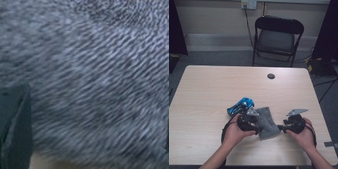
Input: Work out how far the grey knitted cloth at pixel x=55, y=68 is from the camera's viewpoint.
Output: 0.098 m
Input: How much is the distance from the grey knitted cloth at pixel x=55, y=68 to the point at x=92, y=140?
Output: 0.027 m
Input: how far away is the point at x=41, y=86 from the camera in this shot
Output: 0.098 m
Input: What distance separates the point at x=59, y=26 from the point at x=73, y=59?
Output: 0.013 m
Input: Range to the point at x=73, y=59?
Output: 0.100 m
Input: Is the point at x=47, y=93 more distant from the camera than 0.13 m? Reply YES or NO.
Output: NO
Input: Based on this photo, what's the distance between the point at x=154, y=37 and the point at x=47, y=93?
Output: 0.044 m
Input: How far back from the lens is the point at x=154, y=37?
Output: 0.112 m
